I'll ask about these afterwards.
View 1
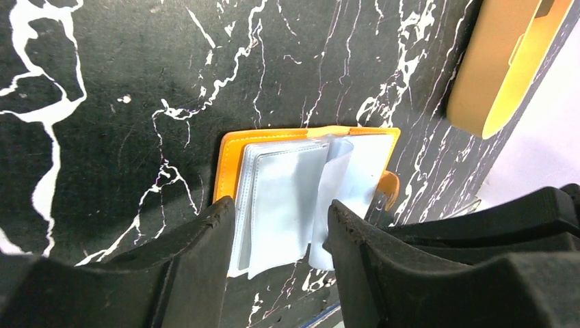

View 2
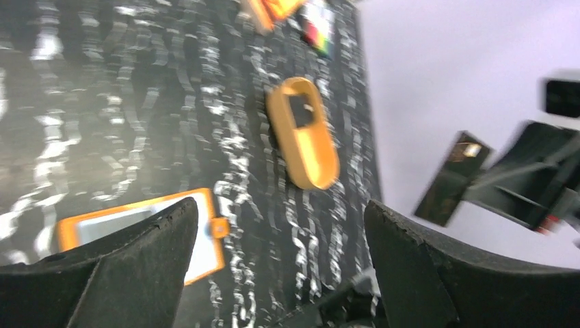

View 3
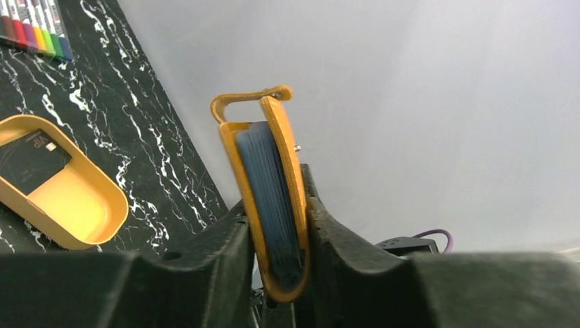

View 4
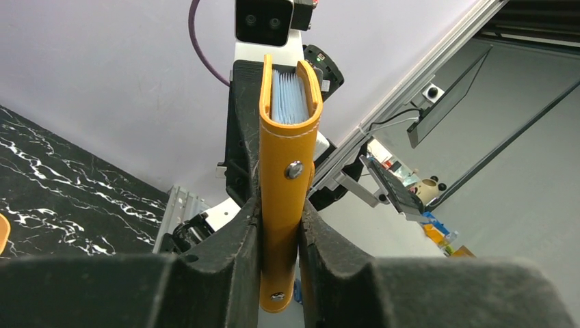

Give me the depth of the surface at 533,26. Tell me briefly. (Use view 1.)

Looks like 0.298 m.

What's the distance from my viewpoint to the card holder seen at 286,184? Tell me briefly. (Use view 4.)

Looks like 0.095 m.

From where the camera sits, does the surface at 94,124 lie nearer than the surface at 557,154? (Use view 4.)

yes

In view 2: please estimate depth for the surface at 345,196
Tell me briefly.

Maybe 0.644 m.

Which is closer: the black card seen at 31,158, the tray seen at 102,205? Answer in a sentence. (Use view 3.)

The black card is closer to the camera.

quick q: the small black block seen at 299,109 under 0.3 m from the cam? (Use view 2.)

no

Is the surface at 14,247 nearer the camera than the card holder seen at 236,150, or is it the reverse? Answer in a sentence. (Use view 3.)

The card holder seen at 236,150 is in front.

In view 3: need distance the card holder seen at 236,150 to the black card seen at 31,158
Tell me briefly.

Somewhere around 0.400 m.

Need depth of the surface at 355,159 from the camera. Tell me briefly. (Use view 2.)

0.706 m, roughly.

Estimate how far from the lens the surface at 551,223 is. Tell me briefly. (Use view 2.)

Estimated at 0.277 m.

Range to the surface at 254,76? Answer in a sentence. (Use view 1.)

The camera is 0.146 m from the surface at 254,76.

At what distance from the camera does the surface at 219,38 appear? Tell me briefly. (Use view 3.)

Looks like 0.677 m.

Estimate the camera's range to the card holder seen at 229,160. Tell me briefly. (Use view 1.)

0.155 m.

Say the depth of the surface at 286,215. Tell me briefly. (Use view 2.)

Roughly 0.492 m from the viewpoint.

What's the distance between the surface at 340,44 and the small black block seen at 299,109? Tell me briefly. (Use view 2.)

roughly 0.314 m

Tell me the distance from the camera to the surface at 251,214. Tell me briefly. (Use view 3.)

About 0.110 m from the camera.

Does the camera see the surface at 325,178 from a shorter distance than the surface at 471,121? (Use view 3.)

no

